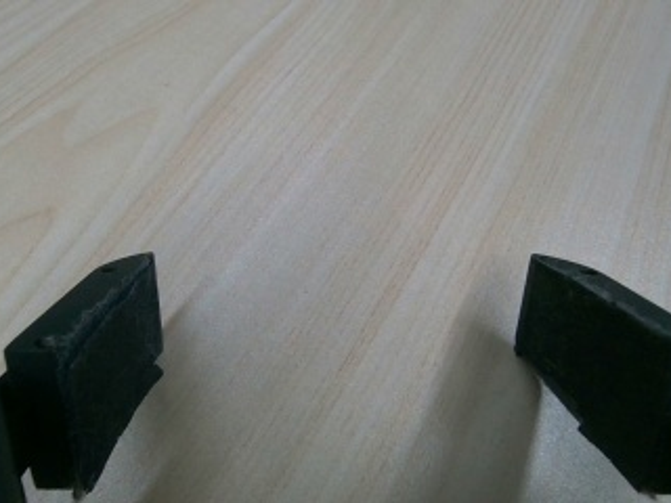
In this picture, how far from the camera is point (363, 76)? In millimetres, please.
146 millimeters

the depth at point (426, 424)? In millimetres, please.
99 millimeters

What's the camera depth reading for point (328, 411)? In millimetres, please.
98 millimeters

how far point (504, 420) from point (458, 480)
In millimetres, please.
17 millimeters

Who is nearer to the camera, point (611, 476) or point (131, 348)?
point (131, 348)

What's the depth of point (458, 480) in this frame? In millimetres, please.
95 millimeters

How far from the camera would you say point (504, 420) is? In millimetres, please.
101 millimeters

